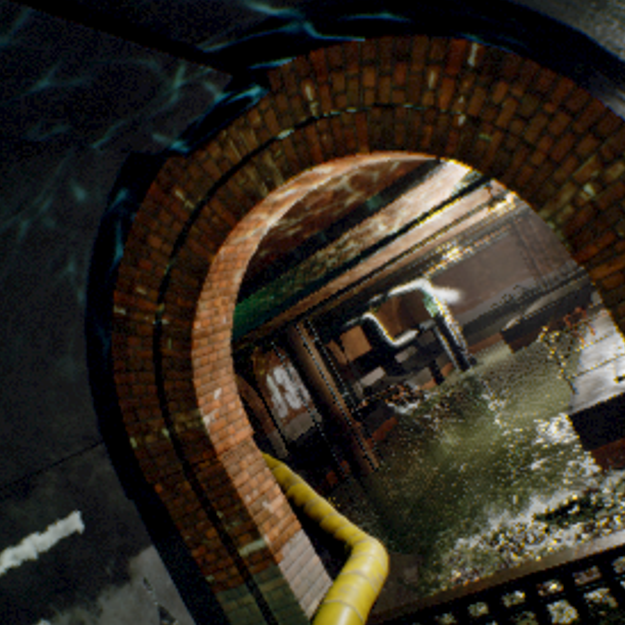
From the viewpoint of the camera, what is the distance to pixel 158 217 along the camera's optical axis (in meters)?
5.80

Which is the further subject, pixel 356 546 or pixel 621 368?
pixel 621 368

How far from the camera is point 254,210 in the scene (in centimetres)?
575

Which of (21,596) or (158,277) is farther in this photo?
(158,277)

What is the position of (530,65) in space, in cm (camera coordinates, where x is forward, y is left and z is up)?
(473, -128, 141)

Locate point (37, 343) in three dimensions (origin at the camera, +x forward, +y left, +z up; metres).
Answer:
(5.24, 2.01, -0.25)

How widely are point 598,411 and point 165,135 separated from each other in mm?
9647

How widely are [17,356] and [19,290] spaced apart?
0.48m

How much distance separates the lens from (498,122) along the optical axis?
4.85 metres

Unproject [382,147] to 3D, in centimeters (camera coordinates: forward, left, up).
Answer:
(528, -45, 107)

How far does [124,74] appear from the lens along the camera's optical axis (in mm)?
4024

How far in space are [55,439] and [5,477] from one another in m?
0.58

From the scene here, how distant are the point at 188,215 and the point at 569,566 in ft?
12.8

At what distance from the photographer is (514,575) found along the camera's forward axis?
5.56 m

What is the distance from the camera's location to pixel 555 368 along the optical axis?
36.7m

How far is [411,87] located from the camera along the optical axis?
5014 mm

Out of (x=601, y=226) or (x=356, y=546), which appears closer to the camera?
(x=601, y=226)

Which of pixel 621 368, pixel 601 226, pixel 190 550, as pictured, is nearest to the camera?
pixel 601 226

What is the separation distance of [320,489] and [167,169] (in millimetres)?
20148

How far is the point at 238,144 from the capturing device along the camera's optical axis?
5.49 meters

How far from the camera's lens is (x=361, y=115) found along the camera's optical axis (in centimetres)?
529

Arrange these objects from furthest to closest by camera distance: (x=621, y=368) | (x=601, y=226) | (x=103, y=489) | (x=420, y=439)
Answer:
(x=420, y=439), (x=621, y=368), (x=103, y=489), (x=601, y=226)

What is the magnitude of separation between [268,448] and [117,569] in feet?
74.9
